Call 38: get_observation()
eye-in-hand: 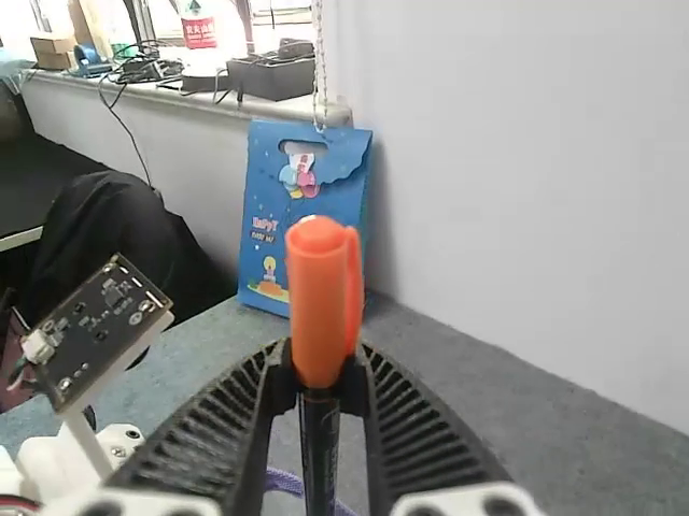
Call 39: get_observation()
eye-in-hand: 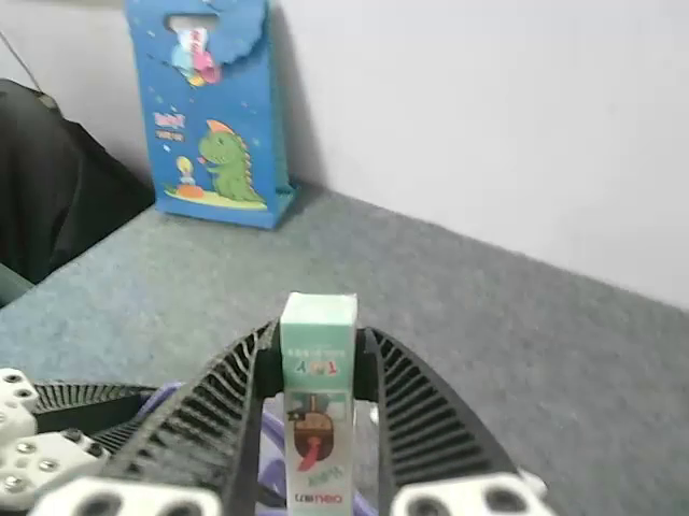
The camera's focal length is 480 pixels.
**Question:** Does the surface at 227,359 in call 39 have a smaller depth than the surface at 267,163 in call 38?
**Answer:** yes

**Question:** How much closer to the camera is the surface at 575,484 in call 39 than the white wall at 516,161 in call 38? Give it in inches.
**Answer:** 6in

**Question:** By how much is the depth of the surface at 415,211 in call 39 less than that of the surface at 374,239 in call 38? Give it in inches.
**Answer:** 4in

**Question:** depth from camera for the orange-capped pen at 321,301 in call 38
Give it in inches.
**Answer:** around 4in

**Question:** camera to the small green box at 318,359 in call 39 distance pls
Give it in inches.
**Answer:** around 5in

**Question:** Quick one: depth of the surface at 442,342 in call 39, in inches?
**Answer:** around 19in

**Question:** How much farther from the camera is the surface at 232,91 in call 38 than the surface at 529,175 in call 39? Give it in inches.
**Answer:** 17in

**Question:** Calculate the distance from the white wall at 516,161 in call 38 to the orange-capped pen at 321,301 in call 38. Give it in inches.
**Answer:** around 18in

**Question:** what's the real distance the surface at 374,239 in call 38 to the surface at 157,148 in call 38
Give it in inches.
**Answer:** around 31in

